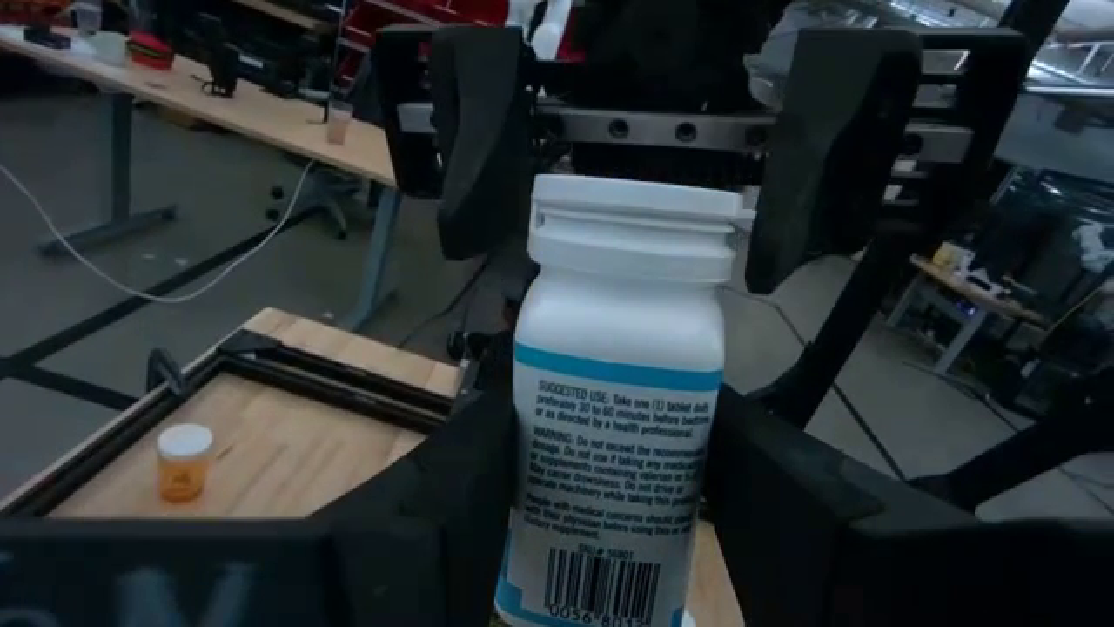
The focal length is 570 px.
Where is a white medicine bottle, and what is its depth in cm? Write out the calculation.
Position in the image: (620, 418)
Opposite edges: (513, 398), (714, 416)
Span in the image = sqrt((714 - 513)^2 + (416 - 398)^2) = 202 px
Actual span: about 3.3 cm
Distance = focal length * actual span / span in the image = 570 * 3.3 / 202 = 9.3 cm
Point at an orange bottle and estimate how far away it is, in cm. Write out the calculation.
Position in the image: (183, 462)
Opposite edges: (185, 424), (185, 502)
Span in the image = 502 - 424 = 78 px
Actual span: about 7.9 cm
Distance = focal length * actual span / span in the image = 570 * 7.9 / 78 = 57.7 cm
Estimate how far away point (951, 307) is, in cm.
488.8
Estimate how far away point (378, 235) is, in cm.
252.4
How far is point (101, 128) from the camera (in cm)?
251.3
